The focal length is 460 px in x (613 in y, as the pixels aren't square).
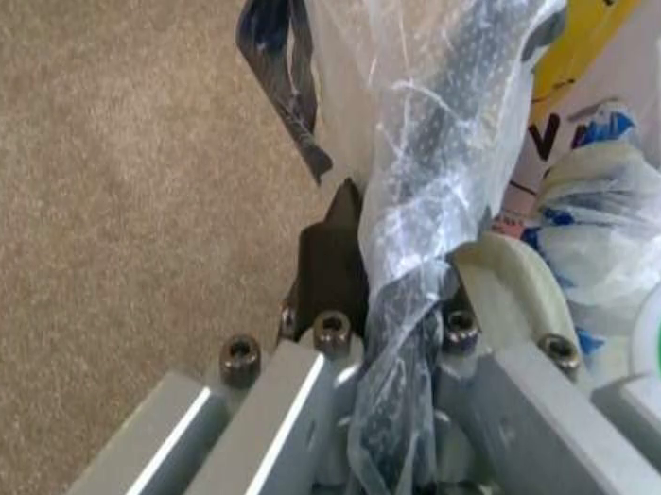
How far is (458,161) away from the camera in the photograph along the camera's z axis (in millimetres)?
103

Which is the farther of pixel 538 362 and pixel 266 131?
pixel 266 131

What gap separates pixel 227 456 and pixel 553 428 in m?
0.054

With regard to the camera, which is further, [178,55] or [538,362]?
[178,55]

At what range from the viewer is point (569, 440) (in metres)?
0.076

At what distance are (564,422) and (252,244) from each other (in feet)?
1.281

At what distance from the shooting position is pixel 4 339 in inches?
13.75

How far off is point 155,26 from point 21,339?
10.58 inches

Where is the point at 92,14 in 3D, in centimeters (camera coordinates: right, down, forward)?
(-24.4, -17.9, 45.6)

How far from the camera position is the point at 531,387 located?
3.33 inches

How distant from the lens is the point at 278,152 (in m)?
0.491

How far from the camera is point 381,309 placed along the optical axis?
0.099 m

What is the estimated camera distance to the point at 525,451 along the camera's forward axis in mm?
86

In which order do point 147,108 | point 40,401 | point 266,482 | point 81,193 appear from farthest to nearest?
point 147,108 → point 81,193 → point 40,401 → point 266,482

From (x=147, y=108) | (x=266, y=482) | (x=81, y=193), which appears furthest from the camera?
(x=147, y=108)

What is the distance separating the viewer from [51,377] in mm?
354

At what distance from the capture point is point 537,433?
8.2 cm

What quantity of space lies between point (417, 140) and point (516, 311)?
0.135 ft

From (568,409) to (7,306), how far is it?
0.404m

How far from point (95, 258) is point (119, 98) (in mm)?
127

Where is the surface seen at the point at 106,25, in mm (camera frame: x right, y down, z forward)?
(-230, -172, 459)

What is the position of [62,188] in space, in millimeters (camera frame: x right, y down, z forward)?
(-235, -39, 397)

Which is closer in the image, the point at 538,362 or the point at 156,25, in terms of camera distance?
the point at 538,362
